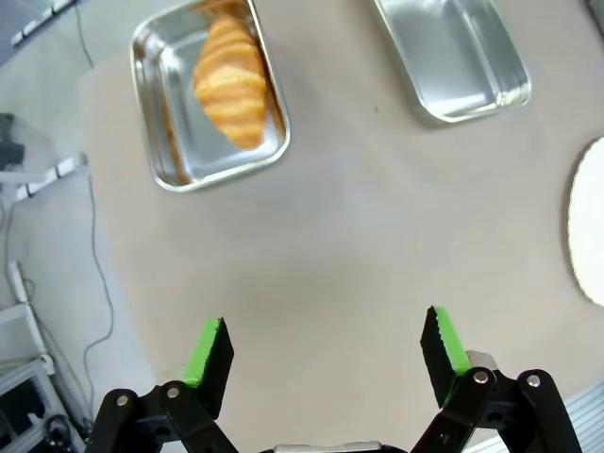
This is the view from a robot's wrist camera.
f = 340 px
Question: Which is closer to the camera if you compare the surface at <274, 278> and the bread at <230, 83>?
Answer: bread at <230, 83>

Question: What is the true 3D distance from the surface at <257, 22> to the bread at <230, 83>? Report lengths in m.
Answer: 0.062

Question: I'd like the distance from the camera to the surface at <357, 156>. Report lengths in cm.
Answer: 32.5

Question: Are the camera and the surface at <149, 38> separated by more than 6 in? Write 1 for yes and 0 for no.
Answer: 1

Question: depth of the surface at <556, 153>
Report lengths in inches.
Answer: 12.2

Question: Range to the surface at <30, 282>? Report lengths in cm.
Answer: 130.3

